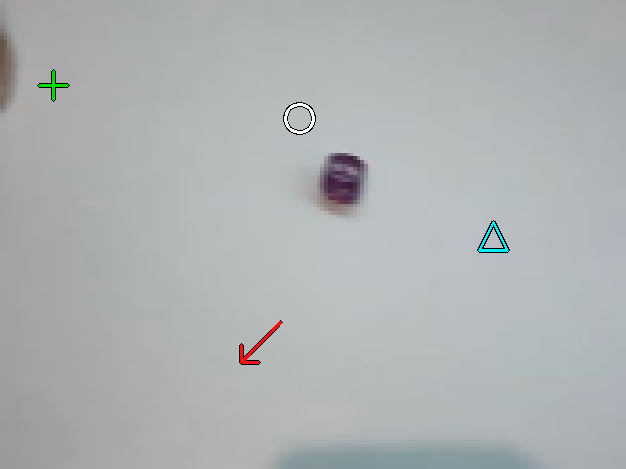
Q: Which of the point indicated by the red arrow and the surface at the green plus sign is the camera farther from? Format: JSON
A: {"estimate": "surface at the green plus sign"}
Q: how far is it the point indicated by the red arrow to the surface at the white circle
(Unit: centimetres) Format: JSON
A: {"estimate_cm": 8.9}
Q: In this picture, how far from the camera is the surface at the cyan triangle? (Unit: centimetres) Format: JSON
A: {"estimate_cm": 26.0}
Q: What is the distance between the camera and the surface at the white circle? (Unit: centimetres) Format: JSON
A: {"estimate_cm": 27.9}
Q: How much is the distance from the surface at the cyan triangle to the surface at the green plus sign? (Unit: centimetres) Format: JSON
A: {"estimate_cm": 15.9}
